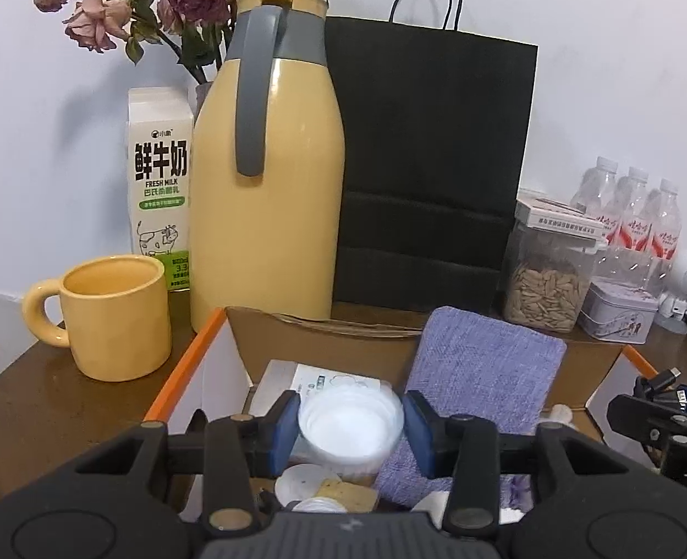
Checking the yellow jug at (273, 194) against the white wall at (630, 41), the farther from the camera turns out to be the white wall.
The direct distance between the black paper bag at (432, 166) and the white wall at (630, 41) works out to 15.9 in.
Compared with the spot at pixel (199, 243), the black paper bag at (432, 166) is farther from the lens by 3.7 in.
